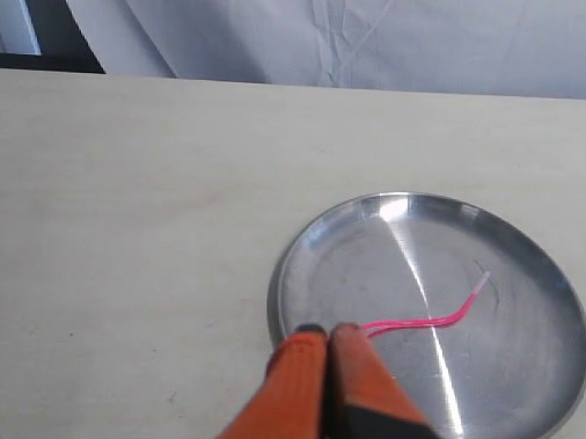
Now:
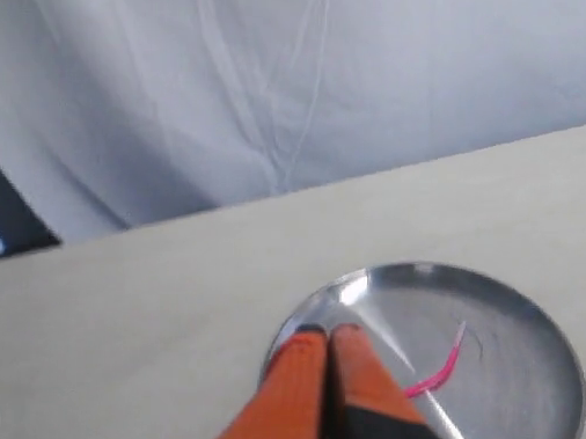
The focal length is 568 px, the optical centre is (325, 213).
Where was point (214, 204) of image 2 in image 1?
[265, 77]
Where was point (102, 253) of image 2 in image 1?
[144, 96]
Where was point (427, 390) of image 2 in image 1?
[434, 328]
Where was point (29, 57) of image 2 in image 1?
out of view
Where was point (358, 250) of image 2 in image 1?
[400, 170]
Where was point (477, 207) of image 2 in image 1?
[532, 160]
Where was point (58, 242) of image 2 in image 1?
[99, 70]
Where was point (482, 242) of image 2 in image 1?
[527, 197]
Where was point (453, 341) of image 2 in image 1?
[472, 288]
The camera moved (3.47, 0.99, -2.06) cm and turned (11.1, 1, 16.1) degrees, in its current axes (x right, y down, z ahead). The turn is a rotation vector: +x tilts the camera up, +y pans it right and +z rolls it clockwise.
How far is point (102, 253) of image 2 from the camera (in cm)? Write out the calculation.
In image 1: (144, 96)
Lens distortion: small
Corrected for the turn = (144, 96) rotated by (-11.1, -1, -16.1) degrees = (125, 261)
Disparity in x = 125 − 102 = 23 px
Pixels from centre = 125 − 325 = -200 px
Depth = (focal length × move right − pixels from centre × move ahead) / disparity = (568 × 3.47 − (-200) × (-2.06)) / 23 = (1970.96 − 412) / 23 = 1558.96 / 23 = 67.8 cm
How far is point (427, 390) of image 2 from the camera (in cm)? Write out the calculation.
In image 1: (434, 328)
Lens distortion: small
Corrected for the turn = (434, 328) rotated by (-11.1, -1, -16.1) degrees = (474, 410)
Disparity in x = 474 − 427 = 47 px
Pixels from centre = 474 − 325 = 149 px
Depth = (focal length × move right − pixels from centre × move ahead) / disparity = (568 × 3.47 − 149 × (-2.06)) / 47 = (1970.96 − (-306.94)) / 47 = 2277.9 / 47 = 48.5 cm
